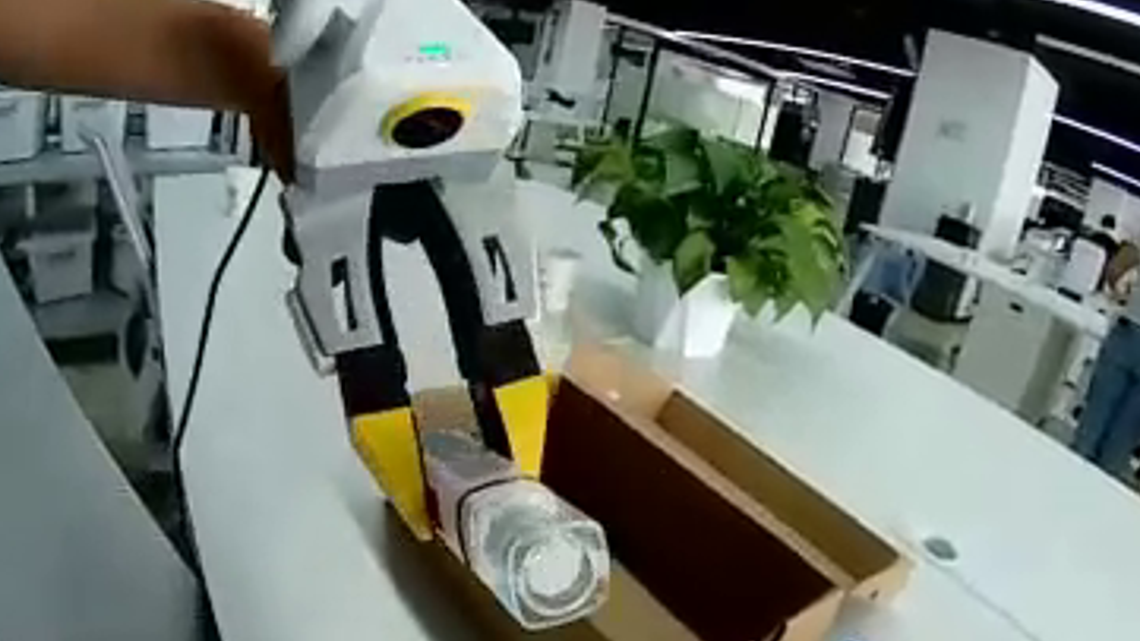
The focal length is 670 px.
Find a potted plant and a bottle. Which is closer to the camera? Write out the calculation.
Potted plant: pixel (731, 232), depth ≈ 78.7 cm
Bottle: pixel (516, 532), depth ≈ 16.8 cm
Depths: 16.8 < 78.7
Answer: bottle
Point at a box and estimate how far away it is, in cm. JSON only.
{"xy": [740, 563], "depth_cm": 41.5}
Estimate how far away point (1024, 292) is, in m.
2.70
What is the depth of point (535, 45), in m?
5.96
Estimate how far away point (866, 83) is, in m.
5.34
